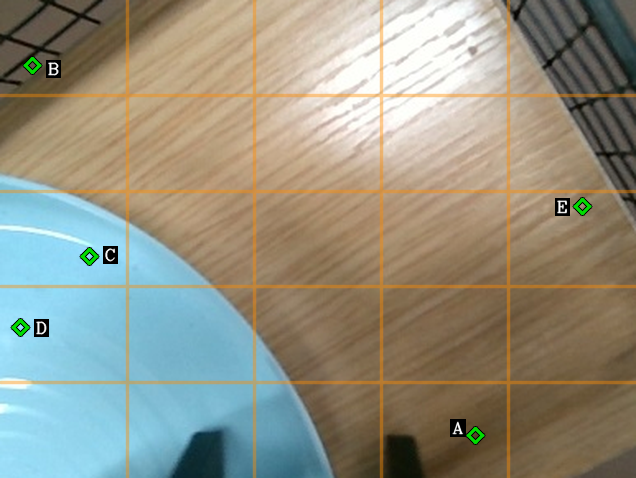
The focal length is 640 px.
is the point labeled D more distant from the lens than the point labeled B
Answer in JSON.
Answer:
{"answer": false}
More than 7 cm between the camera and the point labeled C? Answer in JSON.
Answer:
{"answer": true}
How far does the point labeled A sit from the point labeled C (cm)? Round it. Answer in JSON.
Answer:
{"answer_cm": 10}
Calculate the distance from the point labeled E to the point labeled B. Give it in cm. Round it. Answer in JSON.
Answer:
{"answer_cm": 29}
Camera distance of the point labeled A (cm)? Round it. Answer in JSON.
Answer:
{"answer_cm": 15}
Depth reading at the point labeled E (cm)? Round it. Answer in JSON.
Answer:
{"answer_cm": 14}
